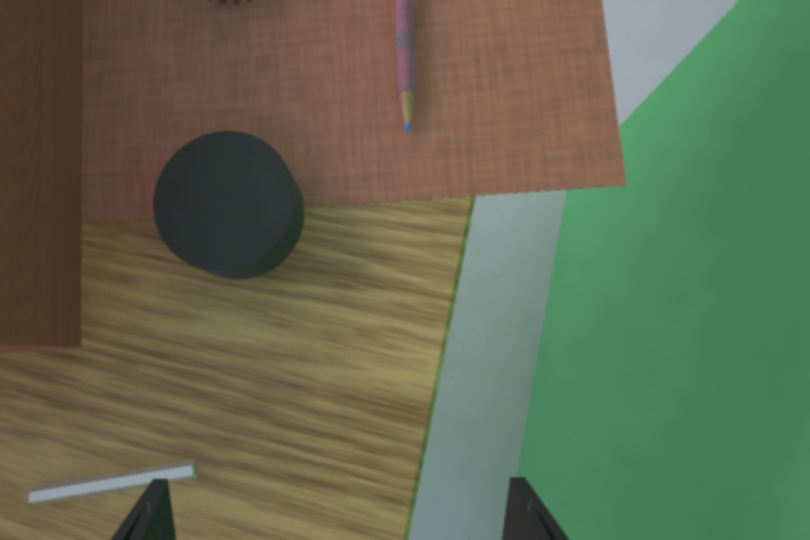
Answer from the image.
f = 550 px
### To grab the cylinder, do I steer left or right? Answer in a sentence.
I'm going with left.

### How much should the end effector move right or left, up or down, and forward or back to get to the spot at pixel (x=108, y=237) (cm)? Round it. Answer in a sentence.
I'd say 9 cm left, 2 cm up and 12 cm forward.

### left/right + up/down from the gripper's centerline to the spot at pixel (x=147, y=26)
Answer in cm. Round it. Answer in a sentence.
That's 8 cm left and 10 cm up.

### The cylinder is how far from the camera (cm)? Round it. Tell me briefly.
About 20 cm.

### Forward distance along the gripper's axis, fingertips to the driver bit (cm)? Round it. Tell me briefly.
Roughly 7 cm ahead of the tips.

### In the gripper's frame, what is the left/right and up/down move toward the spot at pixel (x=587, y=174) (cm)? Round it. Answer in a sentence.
The move is 9 cm right and 5 cm up.

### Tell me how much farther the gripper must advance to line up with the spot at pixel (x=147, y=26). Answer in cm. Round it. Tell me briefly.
About 17 cm, forward only.

